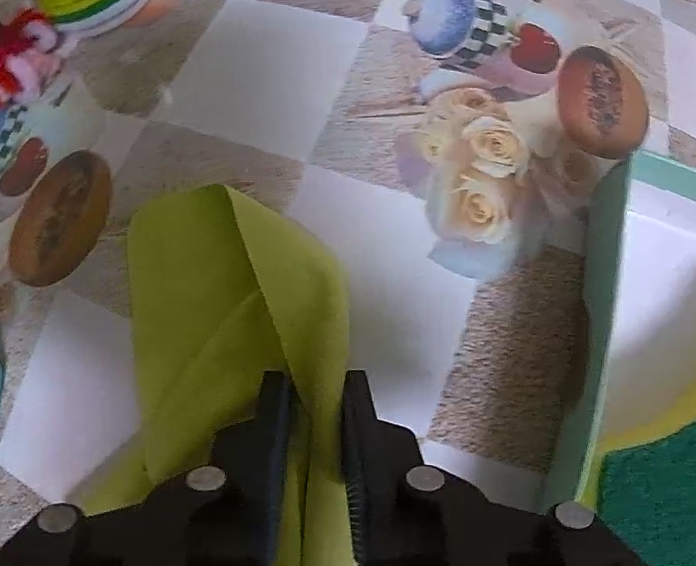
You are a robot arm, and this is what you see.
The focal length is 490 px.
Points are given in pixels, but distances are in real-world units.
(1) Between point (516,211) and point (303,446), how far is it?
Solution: 0.094 metres
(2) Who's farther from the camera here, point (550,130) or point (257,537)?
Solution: point (550,130)
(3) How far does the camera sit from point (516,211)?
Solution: 0.145 metres
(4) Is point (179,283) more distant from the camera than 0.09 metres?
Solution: yes
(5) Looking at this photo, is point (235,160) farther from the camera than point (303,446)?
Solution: yes
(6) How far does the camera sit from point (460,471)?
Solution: 0.125 metres
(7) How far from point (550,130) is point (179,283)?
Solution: 0.132 metres
